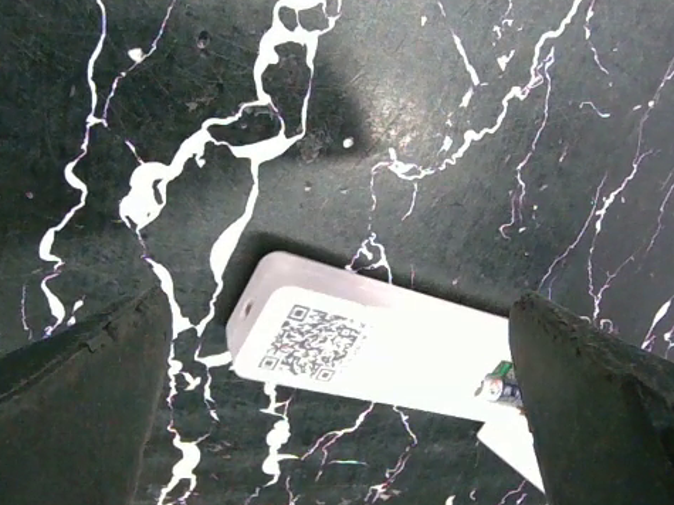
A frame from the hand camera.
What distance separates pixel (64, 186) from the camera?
6.2 in
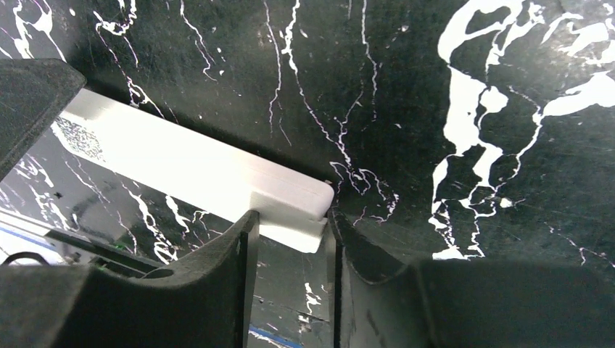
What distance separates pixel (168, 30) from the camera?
4.9 in
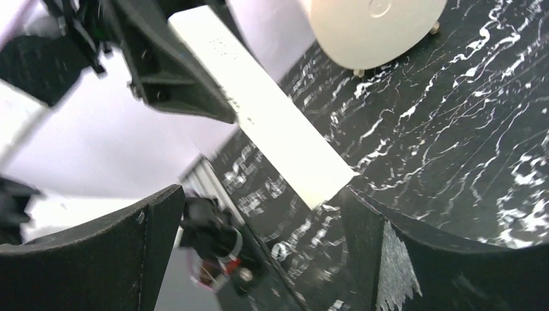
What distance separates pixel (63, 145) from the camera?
24.0 in
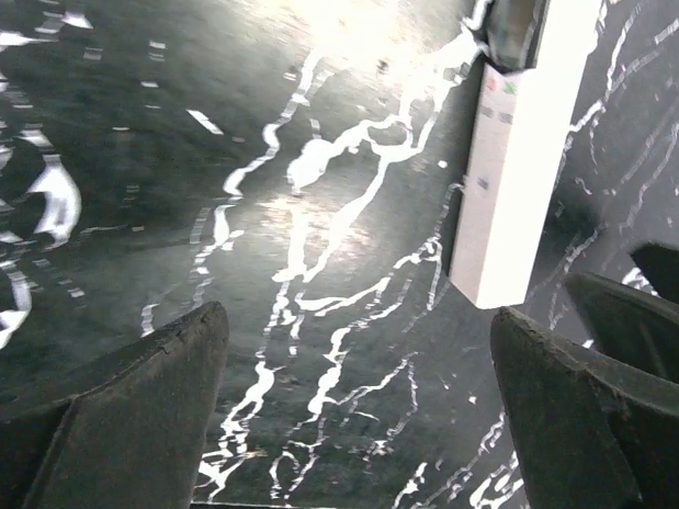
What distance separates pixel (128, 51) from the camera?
5.9 in
